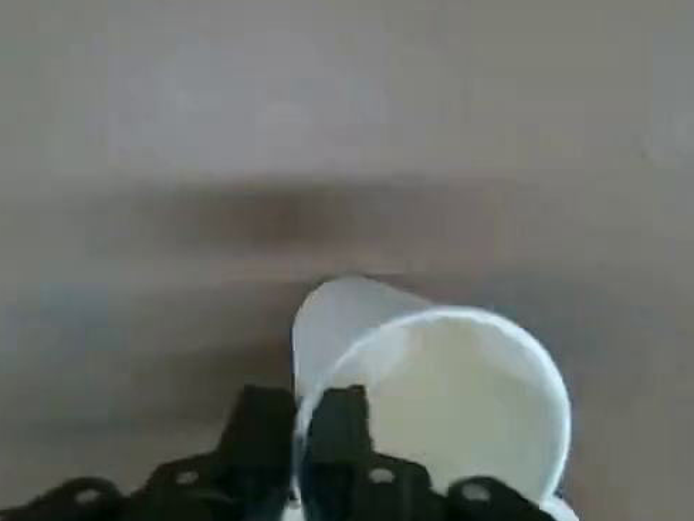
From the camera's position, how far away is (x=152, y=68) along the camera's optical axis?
21.9cm

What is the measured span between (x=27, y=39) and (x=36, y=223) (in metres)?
0.073

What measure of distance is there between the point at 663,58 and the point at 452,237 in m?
0.129

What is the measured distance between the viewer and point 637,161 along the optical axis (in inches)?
10.13

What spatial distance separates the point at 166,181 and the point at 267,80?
0.195 feet

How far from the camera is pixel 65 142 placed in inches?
8.61

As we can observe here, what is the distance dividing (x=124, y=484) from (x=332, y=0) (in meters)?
0.229

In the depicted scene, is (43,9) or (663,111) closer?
(43,9)

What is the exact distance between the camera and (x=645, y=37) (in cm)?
24.8

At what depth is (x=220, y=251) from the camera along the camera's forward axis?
0.772ft

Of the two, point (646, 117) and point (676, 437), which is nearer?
point (646, 117)

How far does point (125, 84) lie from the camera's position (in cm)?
21.9

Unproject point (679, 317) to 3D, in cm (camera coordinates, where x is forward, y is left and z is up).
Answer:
(27.4, -16.5, -2.8)

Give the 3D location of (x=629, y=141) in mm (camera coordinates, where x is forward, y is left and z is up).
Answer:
(255, -132, 56)

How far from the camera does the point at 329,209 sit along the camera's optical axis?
239mm

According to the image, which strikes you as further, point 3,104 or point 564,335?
point 564,335

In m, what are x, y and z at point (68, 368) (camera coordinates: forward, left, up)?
(0.233, 0.119, -0.046)

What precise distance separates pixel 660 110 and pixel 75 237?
268 millimetres

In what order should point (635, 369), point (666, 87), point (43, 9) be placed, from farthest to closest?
point (635, 369) → point (666, 87) → point (43, 9)

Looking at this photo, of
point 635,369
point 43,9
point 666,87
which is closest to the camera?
point 43,9

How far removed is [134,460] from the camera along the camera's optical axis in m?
0.244

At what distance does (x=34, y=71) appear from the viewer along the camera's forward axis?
0.698 feet

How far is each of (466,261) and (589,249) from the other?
0.201 feet
